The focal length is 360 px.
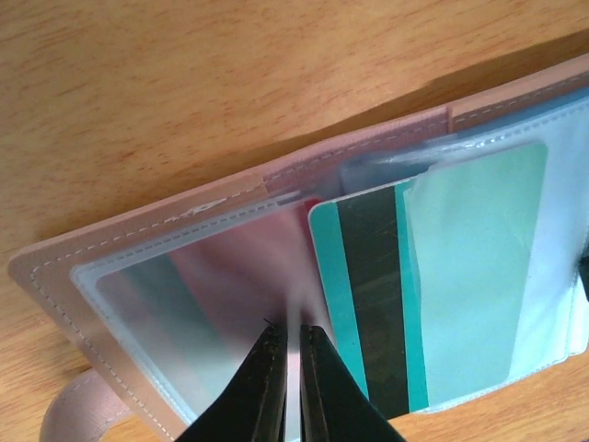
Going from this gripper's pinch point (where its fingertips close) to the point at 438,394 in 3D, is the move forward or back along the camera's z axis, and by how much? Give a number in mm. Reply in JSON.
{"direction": "forward", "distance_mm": 22}

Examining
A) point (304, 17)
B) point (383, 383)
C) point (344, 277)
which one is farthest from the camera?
point (383, 383)

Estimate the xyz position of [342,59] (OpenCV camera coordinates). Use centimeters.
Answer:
(1.1, -3.3, 7.4)

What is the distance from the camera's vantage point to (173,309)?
9.1 cm

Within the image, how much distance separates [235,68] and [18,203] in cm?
5.4

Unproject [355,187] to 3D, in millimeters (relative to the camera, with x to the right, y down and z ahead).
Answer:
(14, -7, 80)

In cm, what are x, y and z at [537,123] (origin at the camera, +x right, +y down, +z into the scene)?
(5.4, -2.1, 7.8)

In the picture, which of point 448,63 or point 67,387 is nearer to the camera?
point 448,63

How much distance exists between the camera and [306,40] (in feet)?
0.234

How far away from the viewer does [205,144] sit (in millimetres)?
77

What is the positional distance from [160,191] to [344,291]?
5.1 centimetres

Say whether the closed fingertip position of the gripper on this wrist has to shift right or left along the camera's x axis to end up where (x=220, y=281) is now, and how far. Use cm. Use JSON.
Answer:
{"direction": "left", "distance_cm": 1.8}

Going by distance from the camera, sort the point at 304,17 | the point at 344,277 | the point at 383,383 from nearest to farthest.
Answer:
the point at 304,17 < the point at 344,277 < the point at 383,383

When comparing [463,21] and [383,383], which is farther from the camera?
[383,383]

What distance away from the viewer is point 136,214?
81 millimetres

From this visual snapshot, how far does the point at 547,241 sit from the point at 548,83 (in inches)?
1.57

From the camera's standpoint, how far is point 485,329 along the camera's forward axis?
0.106 metres

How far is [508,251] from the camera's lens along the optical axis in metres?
0.093

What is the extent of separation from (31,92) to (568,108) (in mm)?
111

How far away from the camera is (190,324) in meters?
0.093

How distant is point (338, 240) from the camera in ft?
0.276

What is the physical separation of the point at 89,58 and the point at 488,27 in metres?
0.081

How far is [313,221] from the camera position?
0.081m

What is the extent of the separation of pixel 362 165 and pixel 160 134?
0.043 meters

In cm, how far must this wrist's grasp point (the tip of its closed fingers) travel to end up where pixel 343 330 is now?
1.4

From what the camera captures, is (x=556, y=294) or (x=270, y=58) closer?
(x=270, y=58)

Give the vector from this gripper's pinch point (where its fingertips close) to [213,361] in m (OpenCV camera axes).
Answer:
(-0.022, 0.006, 0.005)
